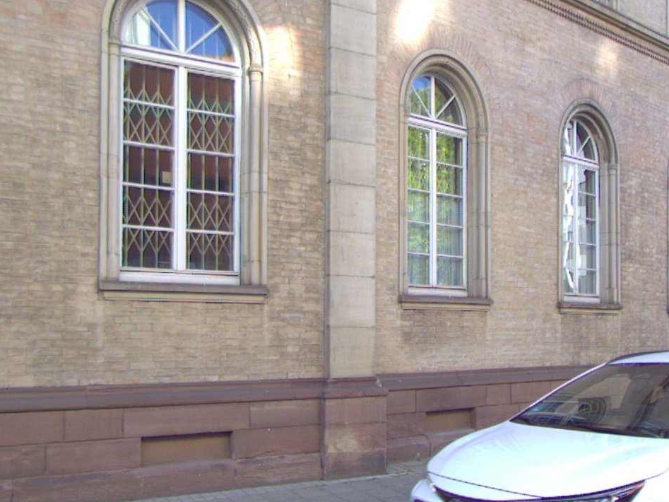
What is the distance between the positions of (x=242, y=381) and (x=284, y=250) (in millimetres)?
1286

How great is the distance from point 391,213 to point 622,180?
192 inches

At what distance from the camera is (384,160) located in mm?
7919

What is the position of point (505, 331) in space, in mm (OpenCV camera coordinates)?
(2227, 1018, 9009)

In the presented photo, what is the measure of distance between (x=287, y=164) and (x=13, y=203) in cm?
251

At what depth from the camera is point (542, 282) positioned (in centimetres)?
950

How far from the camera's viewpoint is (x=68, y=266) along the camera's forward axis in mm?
5822

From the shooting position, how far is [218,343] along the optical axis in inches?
252

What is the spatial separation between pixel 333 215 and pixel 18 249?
9.50 feet

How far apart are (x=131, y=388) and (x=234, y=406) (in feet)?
3.15

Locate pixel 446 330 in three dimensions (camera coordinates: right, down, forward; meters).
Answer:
(1.35, 0.92, 8.31)

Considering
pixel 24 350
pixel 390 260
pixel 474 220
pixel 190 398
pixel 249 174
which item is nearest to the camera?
pixel 24 350

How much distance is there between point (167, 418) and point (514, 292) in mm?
5052

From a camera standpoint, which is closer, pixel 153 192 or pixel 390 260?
pixel 153 192

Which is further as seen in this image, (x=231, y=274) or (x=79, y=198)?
(x=231, y=274)

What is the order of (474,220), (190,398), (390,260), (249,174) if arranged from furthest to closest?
(474,220)
(390,260)
(249,174)
(190,398)

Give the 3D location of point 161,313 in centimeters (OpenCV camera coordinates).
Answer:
(-154, 54, 618)

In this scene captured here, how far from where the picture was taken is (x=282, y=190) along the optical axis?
6841 mm

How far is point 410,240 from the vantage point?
855 centimetres

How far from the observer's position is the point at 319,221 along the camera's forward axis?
22.8 ft

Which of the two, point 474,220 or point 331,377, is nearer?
point 331,377

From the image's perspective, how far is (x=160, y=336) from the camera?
6152 mm

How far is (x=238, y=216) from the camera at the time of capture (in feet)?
21.9
